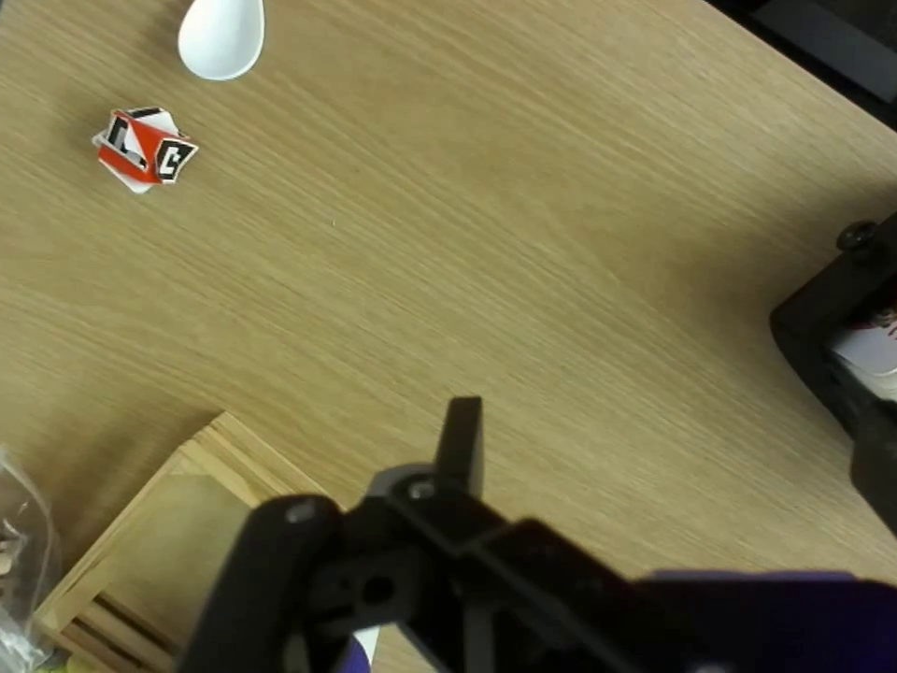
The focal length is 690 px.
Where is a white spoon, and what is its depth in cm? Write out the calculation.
Pixel: (220, 40)
Endpoints: (178, 40), (263, 40)
Size in pixels = 263 - 178 = 85 px
Real size ~ 4.6 cm
Depth = focal length * real size / size in pixels = 690 * 4.6 / 85 = 37.3 cm
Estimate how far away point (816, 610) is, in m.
0.09
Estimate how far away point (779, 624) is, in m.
0.09
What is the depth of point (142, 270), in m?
0.43
